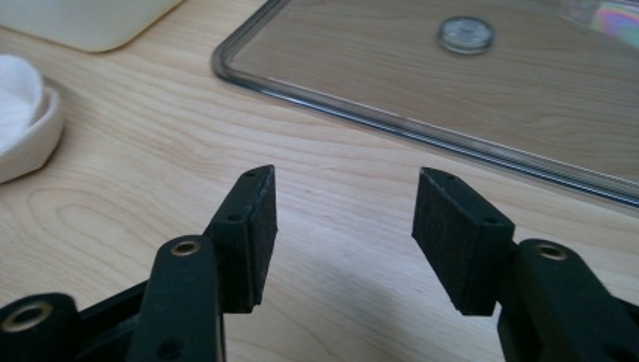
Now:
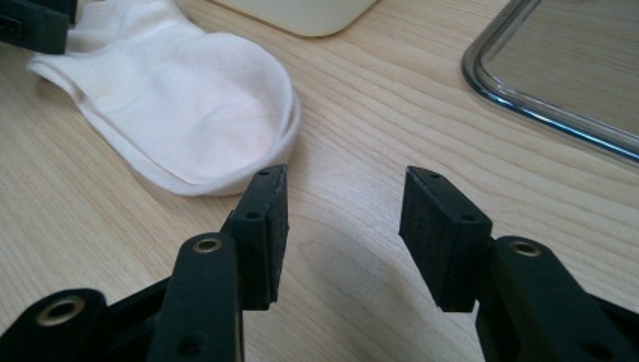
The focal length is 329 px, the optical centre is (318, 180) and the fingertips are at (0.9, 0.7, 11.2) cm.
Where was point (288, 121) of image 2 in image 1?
[38, 112]
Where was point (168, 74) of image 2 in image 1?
out of view
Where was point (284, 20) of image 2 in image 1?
[69, 40]
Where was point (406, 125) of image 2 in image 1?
[161, 109]
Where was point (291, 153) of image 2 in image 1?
[57, 143]
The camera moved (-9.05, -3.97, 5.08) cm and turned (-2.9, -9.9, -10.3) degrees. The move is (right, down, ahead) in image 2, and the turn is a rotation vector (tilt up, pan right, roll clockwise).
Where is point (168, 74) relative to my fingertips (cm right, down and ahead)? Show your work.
Match in image 1: out of view, so can't triangulate
Estimated depth ≈ 17.6 cm
Right of the camera = (x - centre x) * depth / focal length = (168 - 318) * 17.6 / 329 = -8.0 cm
Down from the camera = (y - centre y) * depth / focal length = (74 - 180) * 17.6 / 329 = -5.7 cm
Offset = (right, down, depth) - fingertips = (-8.0, -5.7, 17.6) - (0.9, 0.7, 11.2) = (-8.9, -6.4, 6.4) cm
Between the fingers? no
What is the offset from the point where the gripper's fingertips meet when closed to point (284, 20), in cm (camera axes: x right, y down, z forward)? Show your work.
Match in image 1: (69, 40)
Lens distortion: small
With the camera's turn undone = (69, 40) rotated by (2.9, 9.9, 10.3) degrees = (171, 0)
Parallax in x = 171 - 284 = -113 px
Pixels from centre = 171 - 318 = -147 px
Depth = (focal length * move right - pixels from centre * move ahead) / parallax = (329 * (-9.05) - (-147) * 5.08) / (-113) = (-2977.45 - (-746.76)) / (-113) = -2230.69 / (-113) = 19.7 cm
Right of the camera = (x - centre x) * depth / focal length = (284 - 318) * 19.7 / 329 = -2.0 cm
Down from the camera = (y - centre y) * depth / focal length = (20 - 180) * 19.7 / 329 = -9.6 cm
Offset = (right, down, depth) - fingertips = (-2.0, -9.6, 19.7) - (0.9, 0.7, 11.2) = (-2.9, -10.3, 8.5) cm
Between the fingers? no
